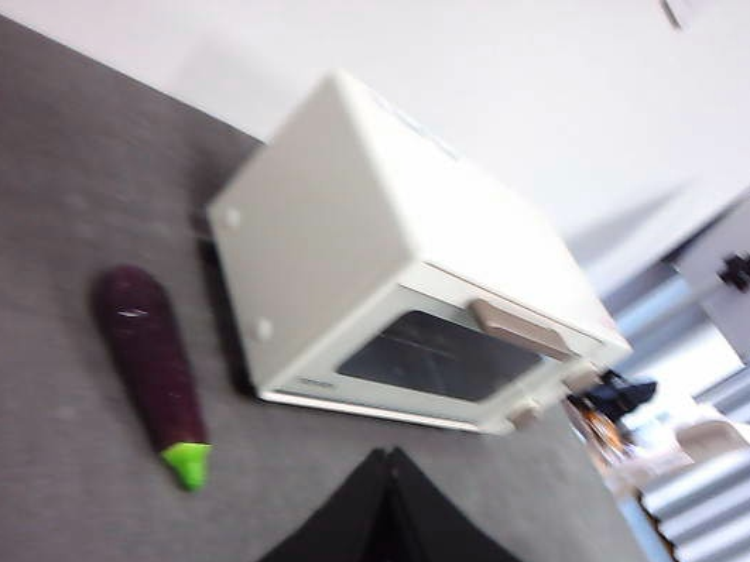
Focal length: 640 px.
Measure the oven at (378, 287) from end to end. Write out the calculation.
Real size ~ 37.2 cm
Opposite edges: (244, 165), (519, 415)
Apparent size = sqrt((519 - 244)**2 + (415 - 165)**2) = 372 px
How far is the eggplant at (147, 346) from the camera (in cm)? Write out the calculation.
Real size ~ 16.3 cm
Opposite edges: (115, 267), (203, 485)
Apparent size = sqrt((203 - 115)**2 + (485 - 267)**2) = 235 px
Depth = focal length * real size / apparent size = 640 * 16.3 / 235 = 44.4 cm
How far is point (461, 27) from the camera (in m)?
0.775
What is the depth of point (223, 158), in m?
0.708
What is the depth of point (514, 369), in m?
0.601
